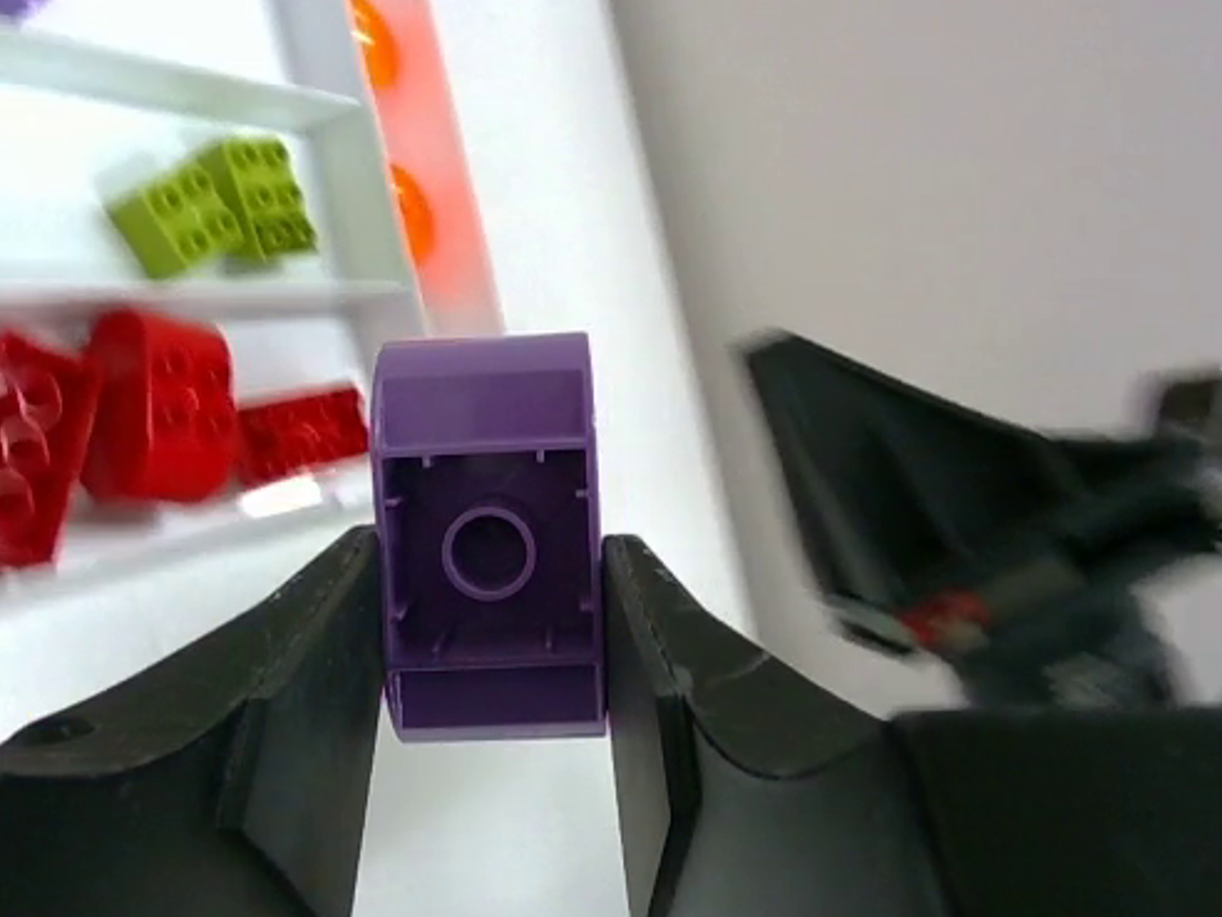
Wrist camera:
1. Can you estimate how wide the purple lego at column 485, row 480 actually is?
about 1.2 inches
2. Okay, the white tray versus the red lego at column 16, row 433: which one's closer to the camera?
the red lego
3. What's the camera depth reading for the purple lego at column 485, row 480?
about 5.6 inches
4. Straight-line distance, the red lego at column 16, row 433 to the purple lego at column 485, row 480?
about 7.5 inches
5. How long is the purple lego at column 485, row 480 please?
about 2.3 inches
